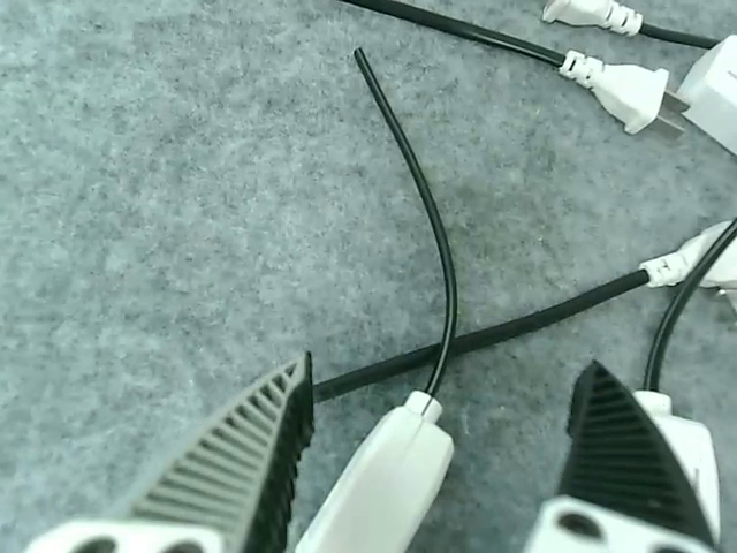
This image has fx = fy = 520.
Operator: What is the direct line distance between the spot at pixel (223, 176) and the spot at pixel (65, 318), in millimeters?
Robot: Around 64 millimeters.
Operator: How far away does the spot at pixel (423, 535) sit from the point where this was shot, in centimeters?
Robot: Somewhere near 15.6 centimeters.
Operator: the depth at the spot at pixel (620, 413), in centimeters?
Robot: Roughly 10.2 centimeters.
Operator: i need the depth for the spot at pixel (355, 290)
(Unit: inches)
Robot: It's roughly 6.7 inches from the lens.
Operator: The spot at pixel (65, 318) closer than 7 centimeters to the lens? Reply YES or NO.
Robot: NO
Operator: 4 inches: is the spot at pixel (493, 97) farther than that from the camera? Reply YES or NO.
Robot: YES
